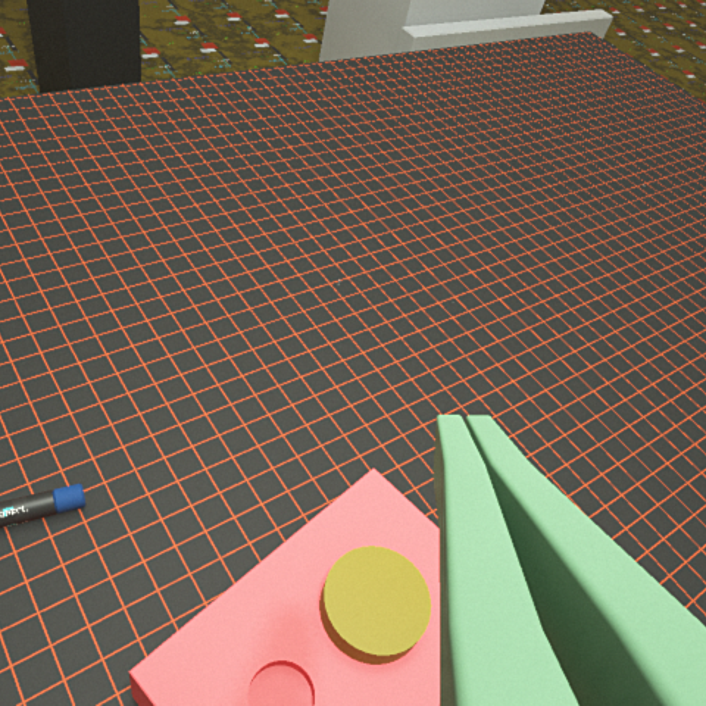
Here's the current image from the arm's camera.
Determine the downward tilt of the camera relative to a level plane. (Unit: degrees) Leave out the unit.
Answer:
47
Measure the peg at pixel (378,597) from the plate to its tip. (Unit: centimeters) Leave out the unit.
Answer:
1.1
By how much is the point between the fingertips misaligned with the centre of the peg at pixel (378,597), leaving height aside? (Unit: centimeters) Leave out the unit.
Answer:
3.4
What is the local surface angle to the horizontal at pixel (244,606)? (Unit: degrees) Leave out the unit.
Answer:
0
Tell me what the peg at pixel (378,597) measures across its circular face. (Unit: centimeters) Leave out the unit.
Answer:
4.4
